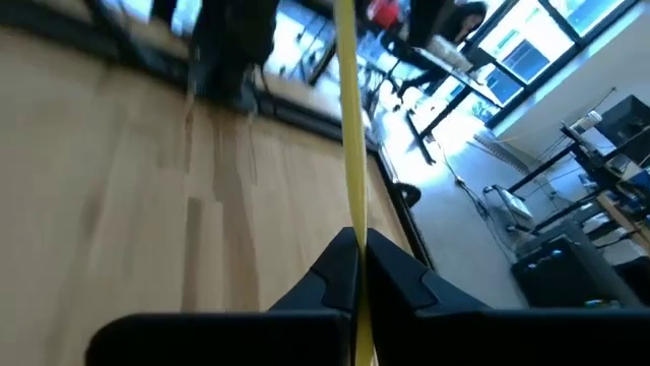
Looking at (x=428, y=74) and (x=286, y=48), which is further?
(x=428, y=74)

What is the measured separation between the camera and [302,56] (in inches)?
124.11

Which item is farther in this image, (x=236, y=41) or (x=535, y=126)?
(x=535, y=126)

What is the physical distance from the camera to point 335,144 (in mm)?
714

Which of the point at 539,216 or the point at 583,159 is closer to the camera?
the point at 583,159

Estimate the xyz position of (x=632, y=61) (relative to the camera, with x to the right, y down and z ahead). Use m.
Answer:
(3.941, -1.609, 4.297)

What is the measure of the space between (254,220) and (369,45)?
11.338 ft

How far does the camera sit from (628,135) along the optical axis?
2954 mm

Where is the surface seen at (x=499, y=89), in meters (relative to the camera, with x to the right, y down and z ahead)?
(2.521, -1.419, 4.950)

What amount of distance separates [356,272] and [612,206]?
3.39m

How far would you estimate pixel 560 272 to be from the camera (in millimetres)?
2548

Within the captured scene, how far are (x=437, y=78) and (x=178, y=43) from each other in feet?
11.03

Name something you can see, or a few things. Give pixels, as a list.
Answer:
- yellow utensil [350,133]

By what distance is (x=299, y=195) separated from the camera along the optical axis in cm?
54.3

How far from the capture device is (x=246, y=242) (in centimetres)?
42.6

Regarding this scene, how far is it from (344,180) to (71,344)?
0.47 meters

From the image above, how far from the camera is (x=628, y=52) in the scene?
4.28 meters

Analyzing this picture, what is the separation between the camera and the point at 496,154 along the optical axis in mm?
4917
